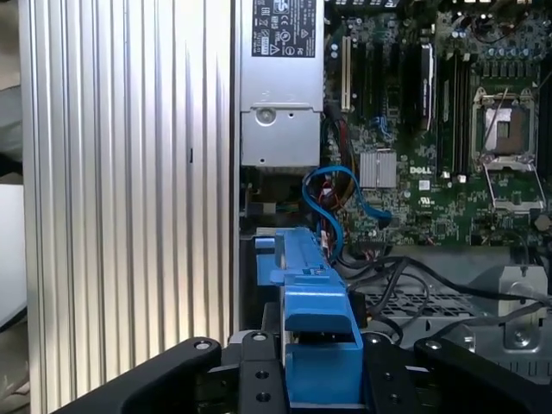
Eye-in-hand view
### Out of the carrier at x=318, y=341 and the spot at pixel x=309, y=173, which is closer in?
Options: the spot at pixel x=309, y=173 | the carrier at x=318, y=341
the carrier at x=318, y=341

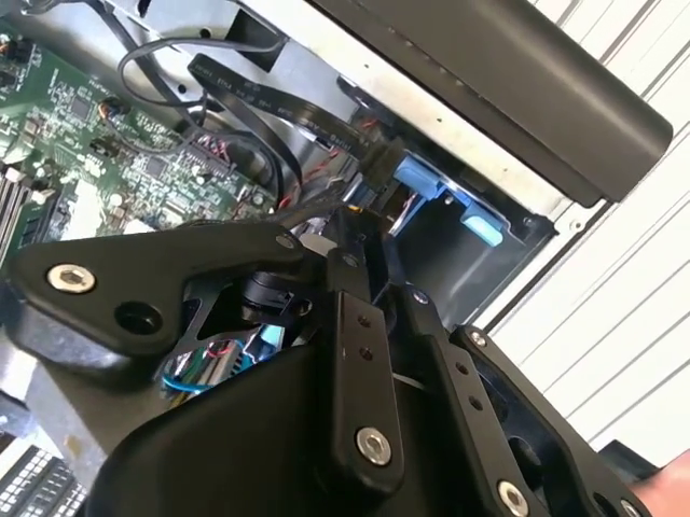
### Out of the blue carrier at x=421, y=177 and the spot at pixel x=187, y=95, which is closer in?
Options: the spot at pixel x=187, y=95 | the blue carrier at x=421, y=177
the blue carrier at x=421, y=177

